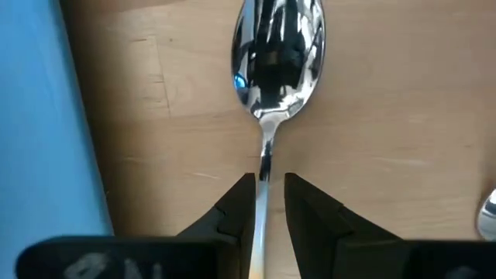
- How much should the claw move across and up or down to aim at the spoon at pixel (280,32)?
A) 0in to the right, 2in up
B) 0in to the right, 2in down
- A)
